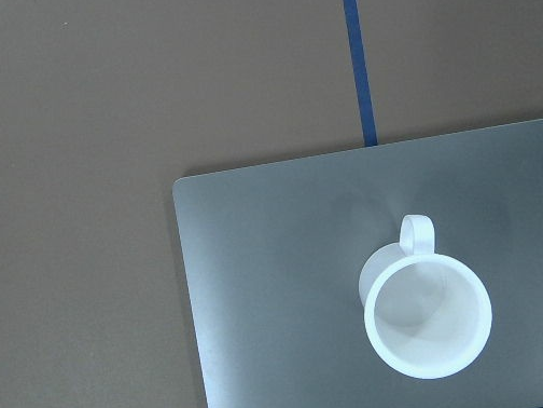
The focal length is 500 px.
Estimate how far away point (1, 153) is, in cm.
40.2
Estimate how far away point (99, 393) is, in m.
0.402
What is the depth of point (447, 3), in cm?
38.3
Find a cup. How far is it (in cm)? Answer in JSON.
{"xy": [426, 302], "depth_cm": 37.3}
